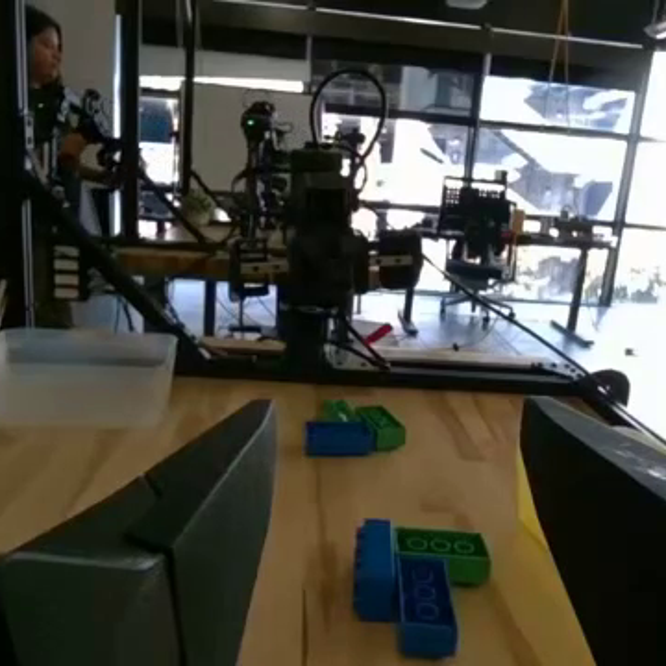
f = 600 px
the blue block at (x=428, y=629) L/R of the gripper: Right.
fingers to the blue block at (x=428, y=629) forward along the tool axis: 0.155 meters.
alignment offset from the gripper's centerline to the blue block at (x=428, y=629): 0.028 meters right, 0.215 meters down.
